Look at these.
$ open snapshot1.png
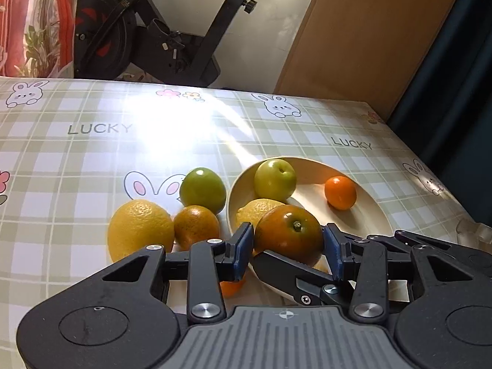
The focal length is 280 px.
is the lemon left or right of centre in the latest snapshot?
left

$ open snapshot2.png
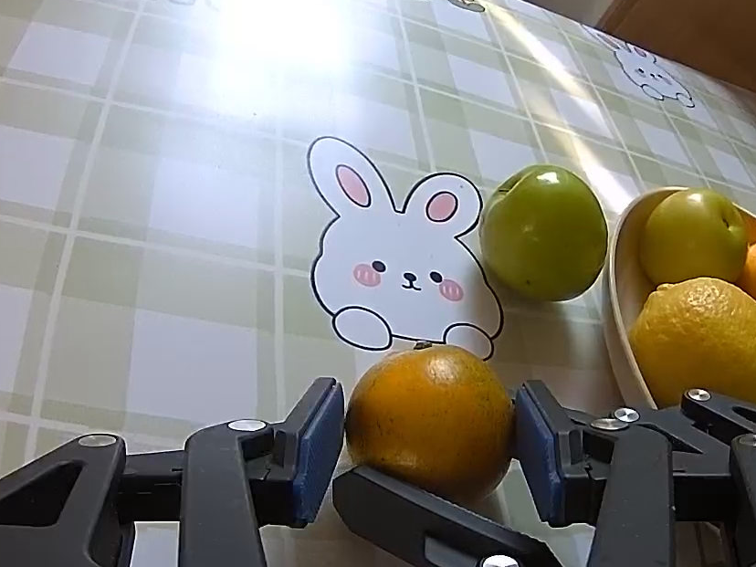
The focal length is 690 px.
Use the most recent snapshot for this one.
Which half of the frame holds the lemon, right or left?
right

